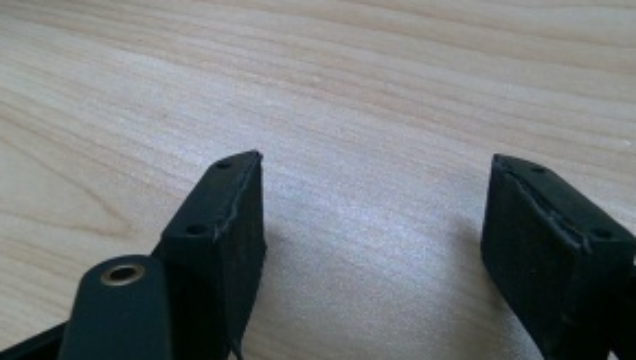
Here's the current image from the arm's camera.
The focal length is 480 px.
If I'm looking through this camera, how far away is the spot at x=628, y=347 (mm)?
65 millimetres

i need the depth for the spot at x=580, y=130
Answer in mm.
122 millimetres

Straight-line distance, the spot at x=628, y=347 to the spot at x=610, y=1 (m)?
0.123 metres

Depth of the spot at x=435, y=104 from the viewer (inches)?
5.0 inches

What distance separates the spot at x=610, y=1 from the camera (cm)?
14.5 centimetres

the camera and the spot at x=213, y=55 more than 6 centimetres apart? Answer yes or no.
yes

